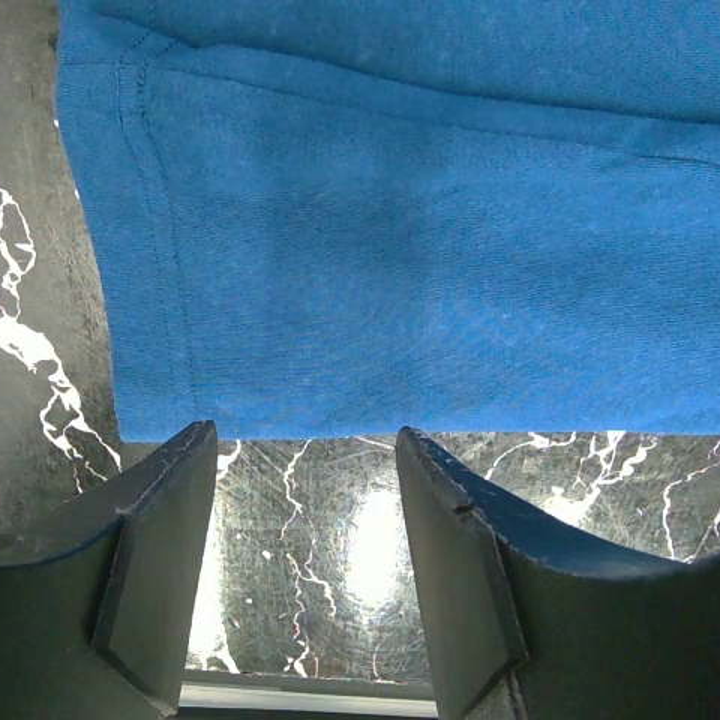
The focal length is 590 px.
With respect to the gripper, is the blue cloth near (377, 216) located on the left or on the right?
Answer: right
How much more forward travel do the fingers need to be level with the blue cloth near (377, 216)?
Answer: 6.6 centimeters
